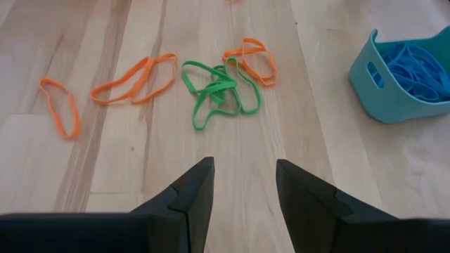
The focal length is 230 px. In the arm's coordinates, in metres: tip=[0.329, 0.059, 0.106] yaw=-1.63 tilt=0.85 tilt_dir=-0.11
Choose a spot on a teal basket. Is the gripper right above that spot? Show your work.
Teal basket: pixel (391, 105)
Where the gripper would land: (230, 205)
Gap right in the picture ~ 0.167 m
Gap up in the picture ~ 0.097 m
Picture right, in the arm's axes = (cos(yaw), sin(yaw)) = (cos(-1.63), sin(-1.63)) = (-0.059, -0.998)
Picture up, in the arm's axes = (-sin(yaw), cos(yaw)) = (0.998, -0.059)
Move = gap right * picture right + gap up * picture up = 0.167 * (-0.059, -0.998) + 0.097 * (0.998, -0.059) = (0.087, -0.172) m
New position = tip + move = (0.329, 0.059) + (0.087, -0.172) = (0.416, -0.113) m
Distance to move = sqrt(0.087**2 + (-0.172)**2) = 0.193 m
Lined up (within 0.02 m)? 0.193 >= 0.02, so no
